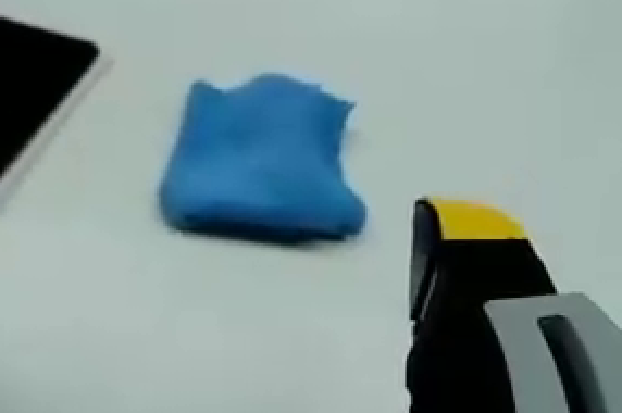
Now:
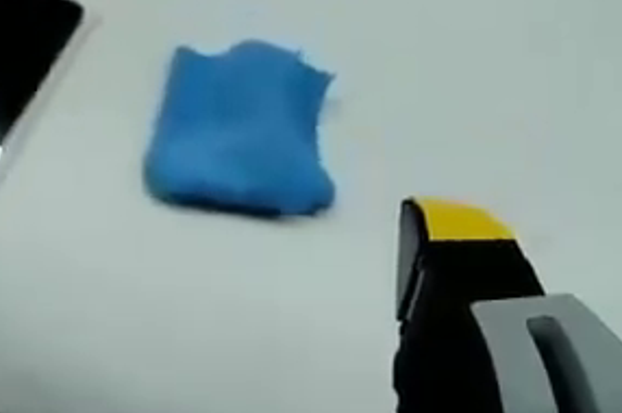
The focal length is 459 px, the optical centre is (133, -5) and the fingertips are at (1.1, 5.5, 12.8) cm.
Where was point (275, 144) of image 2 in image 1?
[296, 167]
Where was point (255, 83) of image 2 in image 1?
[274, 112]
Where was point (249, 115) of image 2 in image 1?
[269, 141]
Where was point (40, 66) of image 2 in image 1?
[50, 101]
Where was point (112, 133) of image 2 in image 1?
[122, 166]
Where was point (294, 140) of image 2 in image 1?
[317, 163]
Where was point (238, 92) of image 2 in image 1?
[257, 120]
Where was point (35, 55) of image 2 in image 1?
[45, 91]
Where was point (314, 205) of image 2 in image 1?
[342, 227]
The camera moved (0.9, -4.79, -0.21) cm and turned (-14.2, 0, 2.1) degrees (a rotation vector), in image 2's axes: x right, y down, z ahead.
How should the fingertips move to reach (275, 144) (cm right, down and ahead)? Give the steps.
Match in image 1: (296, 167)
Lens distortion: significant, but it mostly cancels in the depth
Corrected for the turn = (296, 167) rotated by (14.2, 0, -2.1) degrees = (291, 40)
Shift in y = 40 − 144 = -104 px
Pixels from centre = 40 − (-5) = 45 px
Depth = (focal length × move down − pixels from centre × move ahead) / shift = (459 × (-4.79) − 45 × (-0.21)) / (-104) = (-2198.61 − (-9.45)) / (-104) = -2189.16 / (-104) = 21.0 cm
Right of the camera ≈ 7.0 cm
Down from the camera ≈ 7.4 cm
Offset = (right, down, depth) − fingertips = (7.0, 7.4, 21.0) − (1.1, 5.5, 12.8) = (5.9, 1.9, 8.2) cm
Is that point where the fingertips would close? no
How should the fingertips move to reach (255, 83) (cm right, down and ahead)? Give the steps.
Match in image 1: (274, 112)
Lens distortion: small
Corrected for the turn = (274, 112) rotated by (14.2, 0, -2.1) degrees = (272, -9)
Shift in y = -9 − 83 = -92 px
Pixels from centre = -9 − (-5) = -4 px
Depth = (focal length × move down − pixels from centre × move ahead) / shift = (459 × (-4.79) − (-4) × (-0.21)) / (-92) = (-2198.61 − 0.84) / (-92) = -2199.45 / (-92) = 23.9 cm
Right of the camera ≈ 6.6 cm
Down from the camera ≈ 4.8 cm
Offset = (right, down, depth) − fingertips = (6.6, 4.8, 23.9) − (1.1, 5.5, 12.8) = (5.5, -0.7, 11.1) cm
Is that point where the fingertips would close? no
